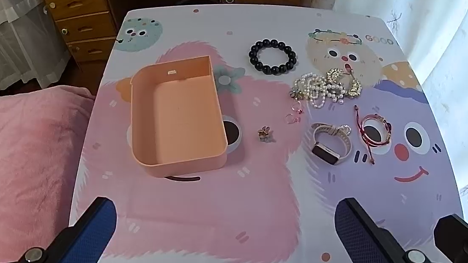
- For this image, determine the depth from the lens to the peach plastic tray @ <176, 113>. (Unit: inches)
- Approximately 16.4 in
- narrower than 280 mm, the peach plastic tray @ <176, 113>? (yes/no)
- Yes
